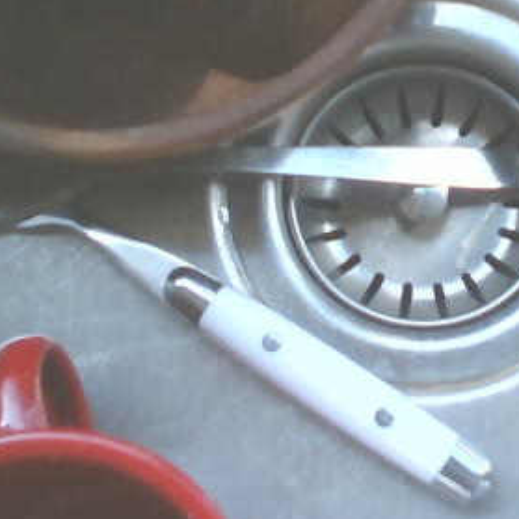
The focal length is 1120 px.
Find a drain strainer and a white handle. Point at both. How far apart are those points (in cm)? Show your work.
Drain strainer: pixel (415, 257), depth ≈ 32.7 cm
White handle: pixel (354, 400), depth ≈ 29.3 cm
Offset across the image ≈ 3.9 cm
Depth offset = 32.7 − 29.3 = 3.4 cm
Total distance = √(offset across the image² + depth offset²) = √(3.9² + 3.4²) = 5.2 cm
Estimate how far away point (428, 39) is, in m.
0.328
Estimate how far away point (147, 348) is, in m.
0.308
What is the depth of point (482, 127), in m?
0.330
